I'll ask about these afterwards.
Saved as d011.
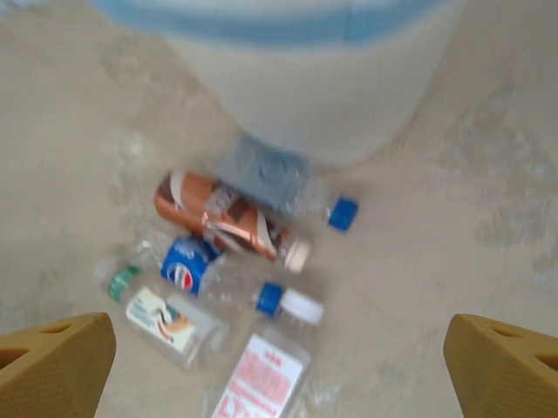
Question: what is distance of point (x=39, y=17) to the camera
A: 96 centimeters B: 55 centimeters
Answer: B

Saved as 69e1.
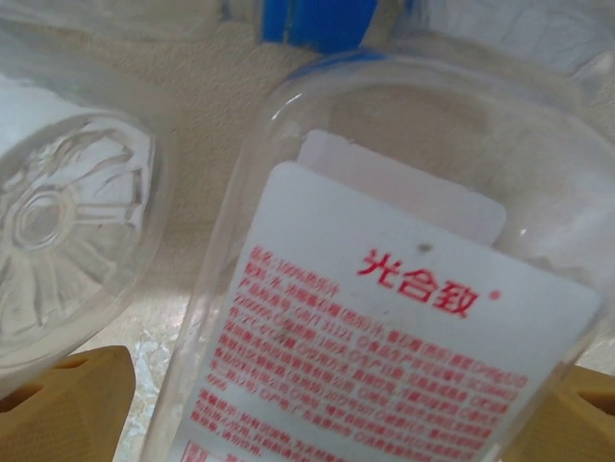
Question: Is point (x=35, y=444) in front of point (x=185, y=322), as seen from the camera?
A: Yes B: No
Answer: A

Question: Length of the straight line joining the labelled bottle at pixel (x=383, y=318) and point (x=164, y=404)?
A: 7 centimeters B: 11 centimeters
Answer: B

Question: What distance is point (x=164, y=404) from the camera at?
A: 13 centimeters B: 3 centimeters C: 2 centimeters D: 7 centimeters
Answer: A

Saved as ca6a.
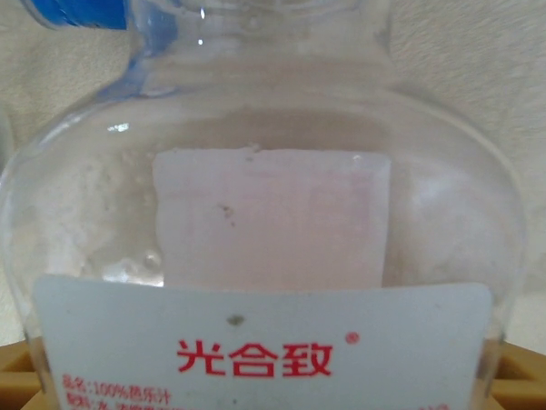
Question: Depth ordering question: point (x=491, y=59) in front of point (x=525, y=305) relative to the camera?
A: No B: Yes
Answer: B

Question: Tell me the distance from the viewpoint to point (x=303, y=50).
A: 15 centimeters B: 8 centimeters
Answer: B

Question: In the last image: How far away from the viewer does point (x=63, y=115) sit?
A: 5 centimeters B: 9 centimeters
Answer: B

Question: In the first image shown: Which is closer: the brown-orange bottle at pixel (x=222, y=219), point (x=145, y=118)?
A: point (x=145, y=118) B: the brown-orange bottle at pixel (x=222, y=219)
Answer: B

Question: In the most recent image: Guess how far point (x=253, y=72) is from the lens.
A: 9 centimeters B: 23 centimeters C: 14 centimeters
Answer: A

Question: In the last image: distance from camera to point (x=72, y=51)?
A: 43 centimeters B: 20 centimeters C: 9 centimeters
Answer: C

